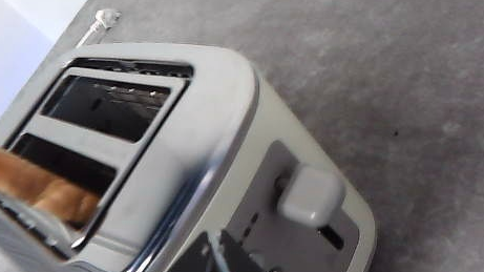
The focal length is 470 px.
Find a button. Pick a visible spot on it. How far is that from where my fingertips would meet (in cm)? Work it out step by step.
Where the fingertips would meet: at (217, 265), depth ≈ 12.3 cm
Button: at (308, 196), depth ≈ 22.0 cm
Ahead = object depth - fingertip depth = 22.0 - 12.3 = 9.7 cm
Right of the fingertips ≈ 4.3 cm
Down from the fingertips ≈ -0.9 cm
Distance = √(ahead² + right² + down²) = √(9.7² + 4.3² + (-0.9)²) = 10.6 cm
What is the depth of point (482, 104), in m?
0.344
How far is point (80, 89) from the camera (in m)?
0.355
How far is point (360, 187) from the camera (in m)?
0.366
